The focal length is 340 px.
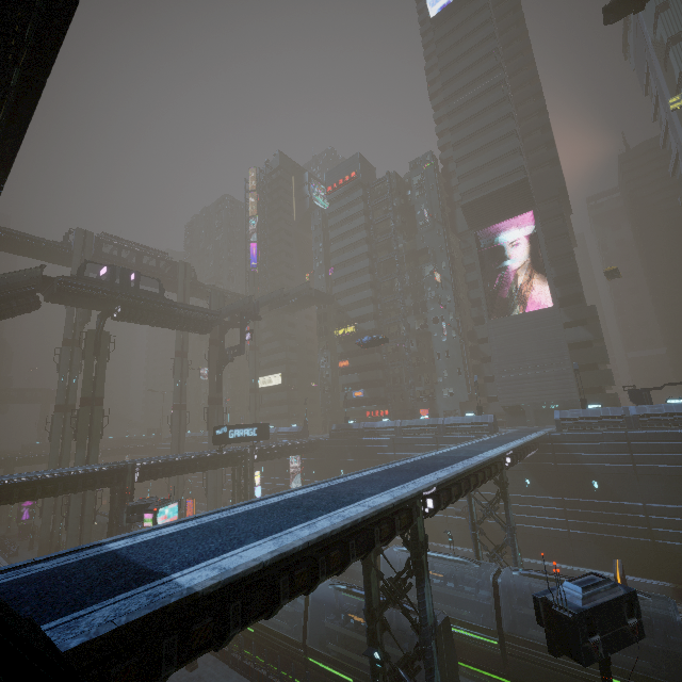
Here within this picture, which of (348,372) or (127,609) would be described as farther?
(348,372)

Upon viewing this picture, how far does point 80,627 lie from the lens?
483cm

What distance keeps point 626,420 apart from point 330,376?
4595cm

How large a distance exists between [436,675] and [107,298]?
41.9 m

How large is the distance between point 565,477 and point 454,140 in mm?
50028

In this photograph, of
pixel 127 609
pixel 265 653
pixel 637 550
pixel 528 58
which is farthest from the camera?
pixel 528 58

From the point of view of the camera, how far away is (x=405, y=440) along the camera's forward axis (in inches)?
1724

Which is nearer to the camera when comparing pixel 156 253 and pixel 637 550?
pixel 637 550

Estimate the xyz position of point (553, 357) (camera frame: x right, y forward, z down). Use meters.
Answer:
(27.67, 44.38, 2.15)

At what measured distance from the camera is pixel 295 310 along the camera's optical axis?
7338cm

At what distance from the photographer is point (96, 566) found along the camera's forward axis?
7027 mm

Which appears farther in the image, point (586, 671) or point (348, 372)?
point (348, 372)

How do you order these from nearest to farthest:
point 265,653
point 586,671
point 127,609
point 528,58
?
point 127,609 → point 586,671 → point 265,653 → point 528,58

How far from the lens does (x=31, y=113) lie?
991 centimetres

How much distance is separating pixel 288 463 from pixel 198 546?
51121 millimetres

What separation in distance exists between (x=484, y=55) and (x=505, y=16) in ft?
45.7

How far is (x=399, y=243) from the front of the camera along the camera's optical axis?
6350cm

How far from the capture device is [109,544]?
8.52m

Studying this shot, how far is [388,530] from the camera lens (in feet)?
38.8

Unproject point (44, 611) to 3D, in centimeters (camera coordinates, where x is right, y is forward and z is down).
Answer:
(-464, 533, 422)

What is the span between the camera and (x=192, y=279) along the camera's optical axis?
6550 cm

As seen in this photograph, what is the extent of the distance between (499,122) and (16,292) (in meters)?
63.1

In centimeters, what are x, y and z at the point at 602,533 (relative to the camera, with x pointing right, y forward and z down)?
(2364, 3081, 1738)
